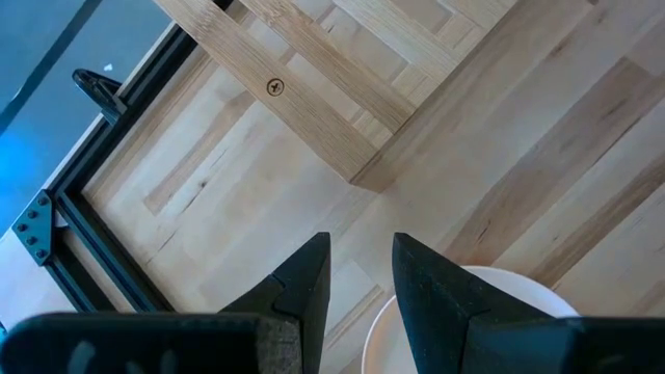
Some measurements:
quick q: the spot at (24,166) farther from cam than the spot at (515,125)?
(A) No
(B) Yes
B
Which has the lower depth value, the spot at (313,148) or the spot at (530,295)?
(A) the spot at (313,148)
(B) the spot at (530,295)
A
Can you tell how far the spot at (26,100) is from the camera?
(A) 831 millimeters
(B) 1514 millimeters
B
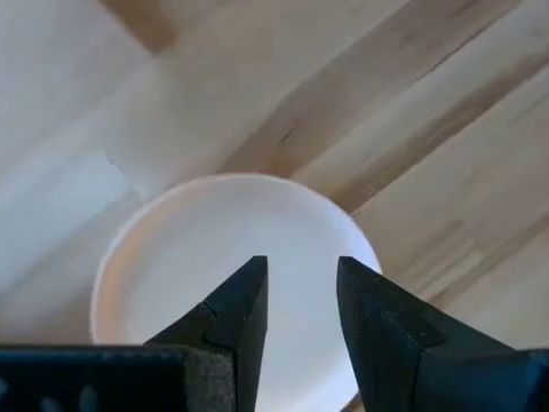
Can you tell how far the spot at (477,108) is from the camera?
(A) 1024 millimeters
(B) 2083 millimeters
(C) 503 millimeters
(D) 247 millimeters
D
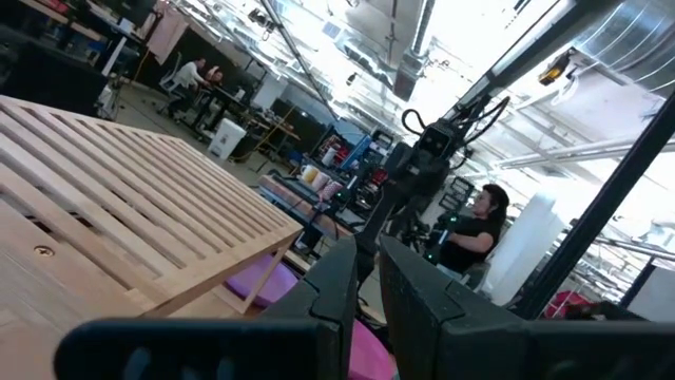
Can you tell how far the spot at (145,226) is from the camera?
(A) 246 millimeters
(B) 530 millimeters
A
